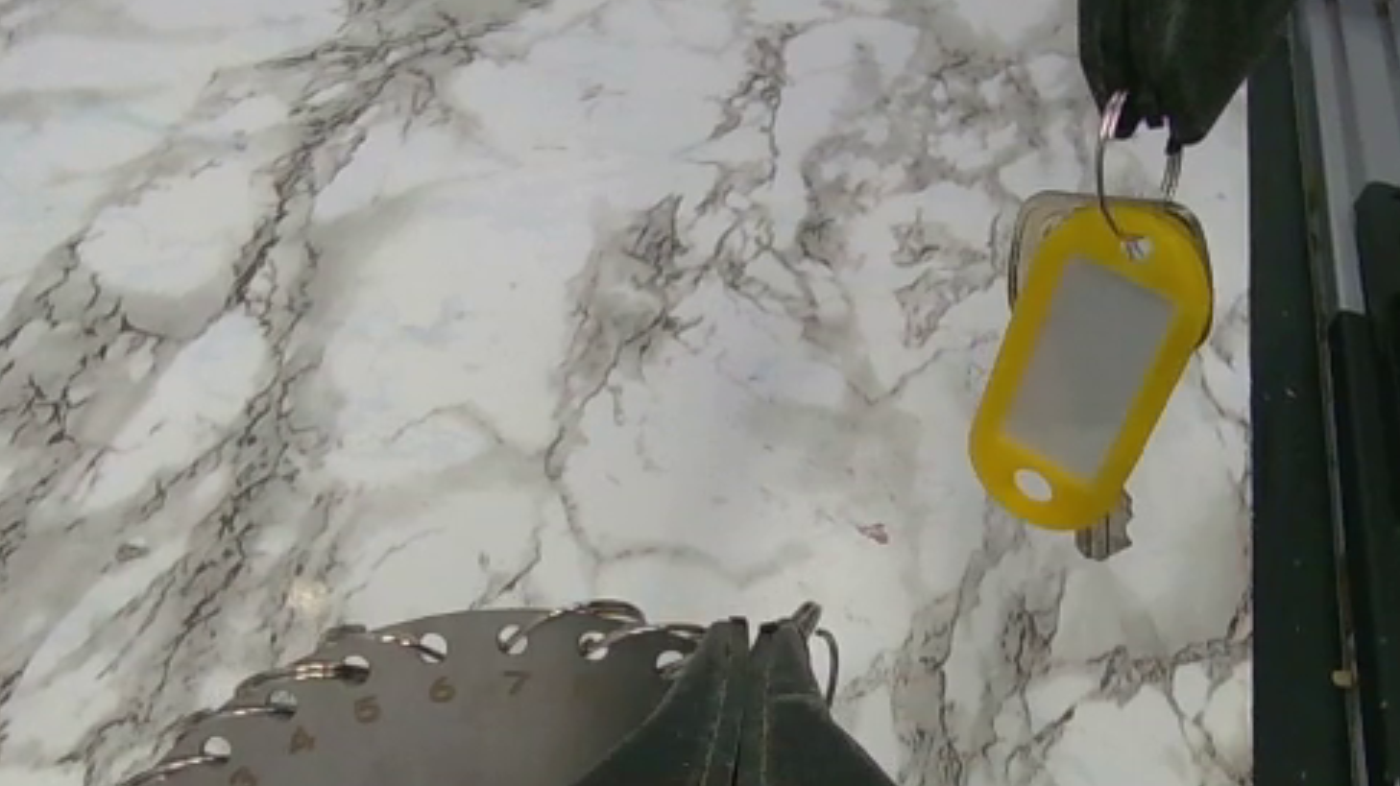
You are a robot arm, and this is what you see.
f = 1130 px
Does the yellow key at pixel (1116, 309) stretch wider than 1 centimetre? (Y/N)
Y
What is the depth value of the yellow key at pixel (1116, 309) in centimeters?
13
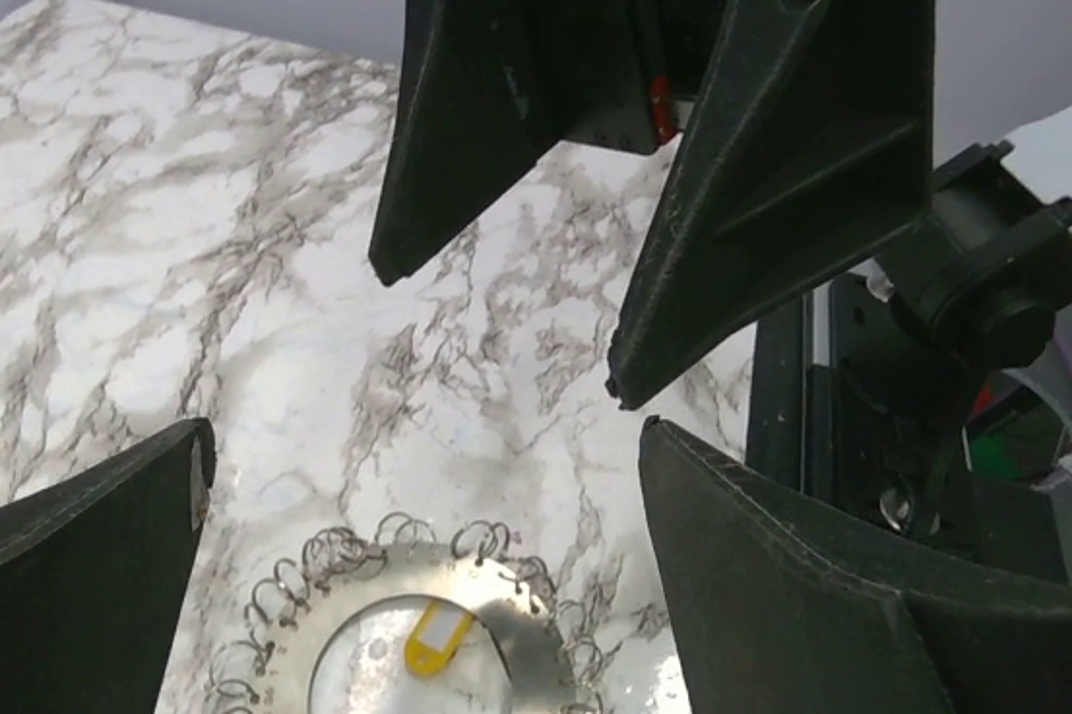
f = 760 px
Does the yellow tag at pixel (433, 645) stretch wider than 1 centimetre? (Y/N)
Y
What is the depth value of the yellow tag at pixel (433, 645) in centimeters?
34
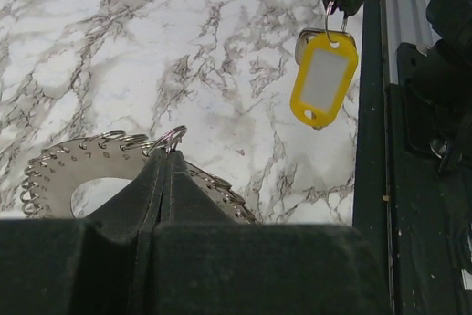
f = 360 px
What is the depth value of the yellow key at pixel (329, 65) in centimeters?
15
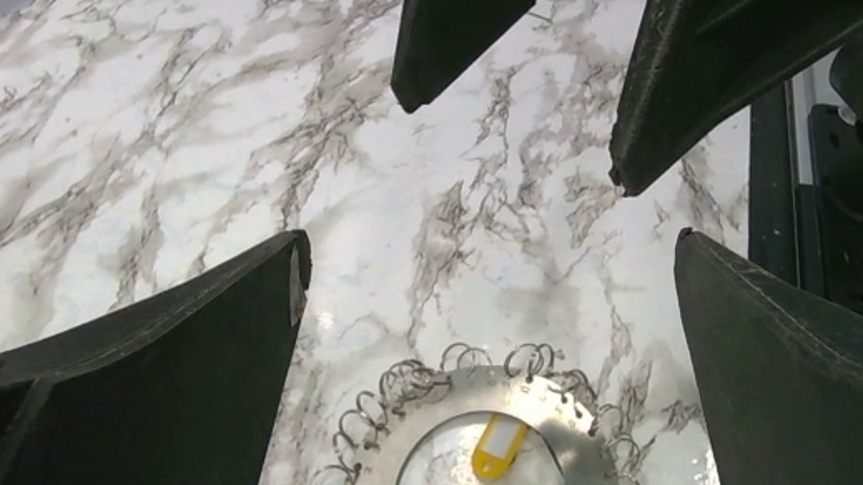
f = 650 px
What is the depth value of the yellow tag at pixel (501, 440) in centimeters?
35
